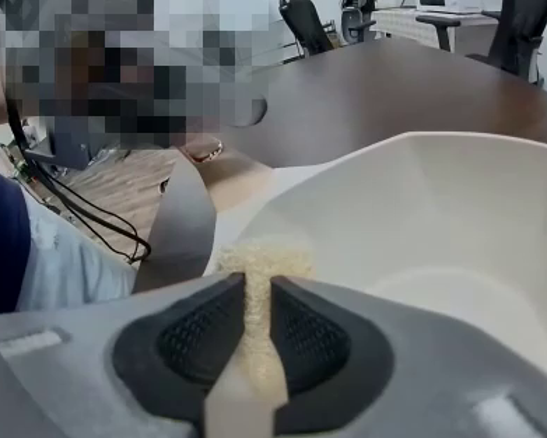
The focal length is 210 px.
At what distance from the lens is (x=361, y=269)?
0.172 meters

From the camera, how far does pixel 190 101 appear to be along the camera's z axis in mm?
104

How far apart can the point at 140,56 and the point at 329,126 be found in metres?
0.317

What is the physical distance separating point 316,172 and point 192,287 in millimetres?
106

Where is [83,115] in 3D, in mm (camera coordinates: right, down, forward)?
(-122, -60, 94)

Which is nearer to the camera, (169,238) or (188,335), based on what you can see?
(188,335)

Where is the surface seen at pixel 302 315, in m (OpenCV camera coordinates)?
(0.012, 0.040, 0.088)

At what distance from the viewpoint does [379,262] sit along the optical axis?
0.171 m

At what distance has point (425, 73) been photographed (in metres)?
0.362

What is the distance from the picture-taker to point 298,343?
94mm

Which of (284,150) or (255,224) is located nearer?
(255,224)

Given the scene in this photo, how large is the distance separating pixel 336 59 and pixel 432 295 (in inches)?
28.49

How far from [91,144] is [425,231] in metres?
0.263

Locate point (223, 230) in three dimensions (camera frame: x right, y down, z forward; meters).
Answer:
(-0.033, 0.008, 0.140)

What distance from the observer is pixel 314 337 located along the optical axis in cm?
8.2

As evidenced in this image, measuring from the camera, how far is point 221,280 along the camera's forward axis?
105 mm

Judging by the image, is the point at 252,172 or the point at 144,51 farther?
the point at 252,172

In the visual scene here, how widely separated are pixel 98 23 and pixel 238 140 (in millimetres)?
348

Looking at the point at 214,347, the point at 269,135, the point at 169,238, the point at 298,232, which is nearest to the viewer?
the point at 214,347

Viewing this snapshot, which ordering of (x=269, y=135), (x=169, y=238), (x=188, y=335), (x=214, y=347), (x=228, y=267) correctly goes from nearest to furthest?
1. (x=188, y=335)
2. (x=214, y=347)
3. (x=228, y=267)
4. (x=169, y=238)
5. (x=269, y=135)

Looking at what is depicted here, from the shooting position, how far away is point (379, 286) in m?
0.169

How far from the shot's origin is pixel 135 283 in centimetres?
25.1

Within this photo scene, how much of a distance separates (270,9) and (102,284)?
12.997 ft
